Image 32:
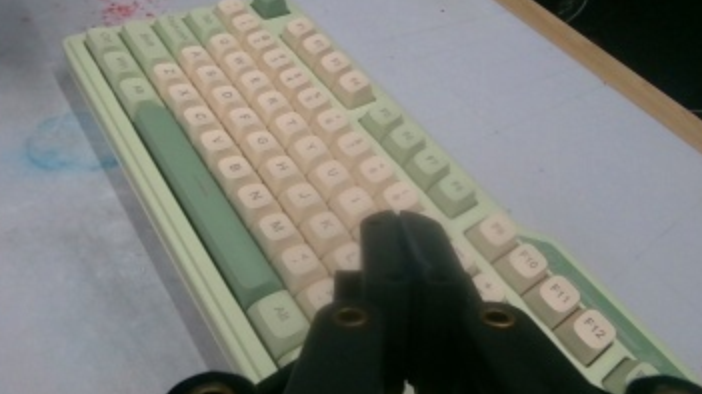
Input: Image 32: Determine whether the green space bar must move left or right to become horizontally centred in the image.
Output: Right.
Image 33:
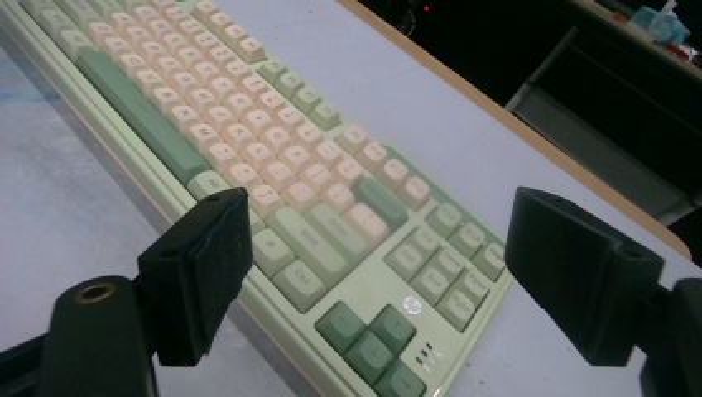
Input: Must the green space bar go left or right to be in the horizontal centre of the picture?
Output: Right.
